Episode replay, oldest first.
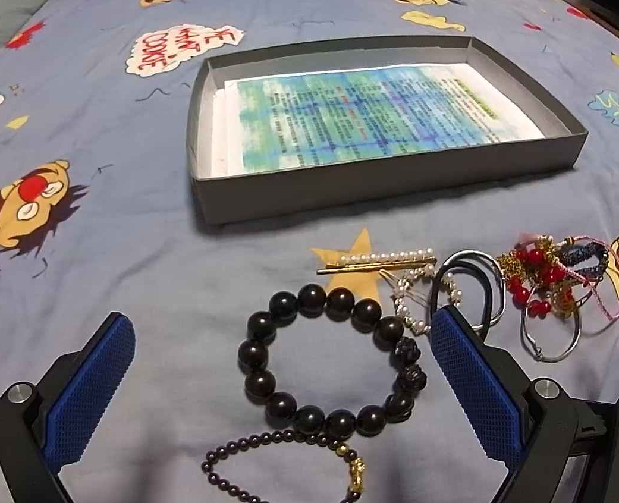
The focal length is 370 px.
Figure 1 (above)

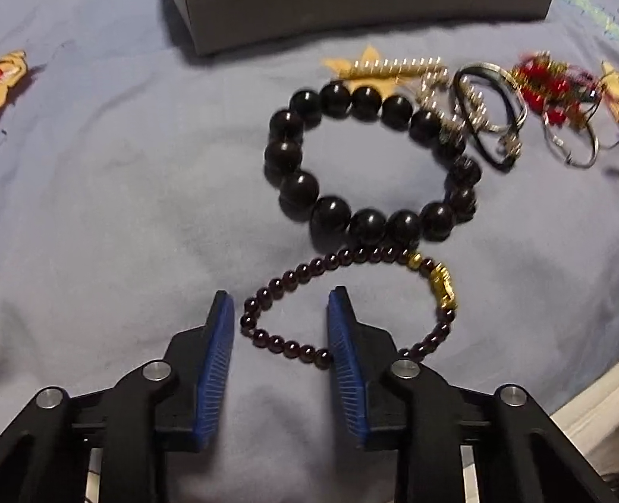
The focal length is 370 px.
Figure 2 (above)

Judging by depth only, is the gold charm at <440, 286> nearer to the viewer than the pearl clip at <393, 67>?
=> Yep.
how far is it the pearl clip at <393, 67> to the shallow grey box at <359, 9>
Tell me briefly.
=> About 4.3 cm, straight-line.
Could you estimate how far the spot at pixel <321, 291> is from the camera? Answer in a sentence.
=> The spot at pixel <321, 291> sits about 13.1 cm away.
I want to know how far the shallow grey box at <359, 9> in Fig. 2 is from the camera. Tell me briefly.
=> Maybe 17.1 cm.
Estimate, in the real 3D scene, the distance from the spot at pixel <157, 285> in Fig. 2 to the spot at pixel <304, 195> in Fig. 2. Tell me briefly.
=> Straight line: 6.1 cm.
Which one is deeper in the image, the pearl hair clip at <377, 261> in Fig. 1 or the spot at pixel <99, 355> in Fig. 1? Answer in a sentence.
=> The more distant is the pearl hair clip at <377, 261> in Fig. 1.
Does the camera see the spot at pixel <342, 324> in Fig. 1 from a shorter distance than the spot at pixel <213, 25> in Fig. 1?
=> Yep.
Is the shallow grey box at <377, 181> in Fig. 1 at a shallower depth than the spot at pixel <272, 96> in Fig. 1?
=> Yep.
